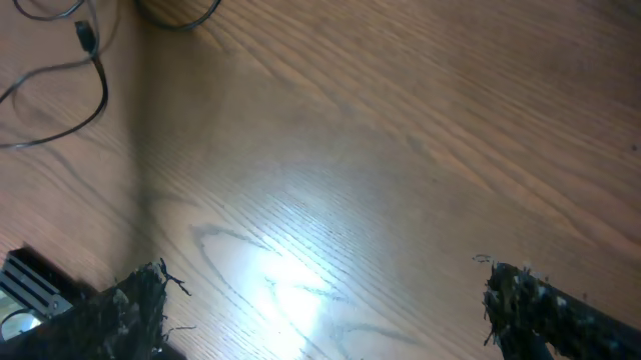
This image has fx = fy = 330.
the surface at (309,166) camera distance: 372mm
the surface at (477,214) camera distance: 334mm
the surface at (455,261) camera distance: 341mm
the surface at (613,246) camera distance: 307mm
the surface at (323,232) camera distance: 372mm
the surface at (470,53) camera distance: 327mm
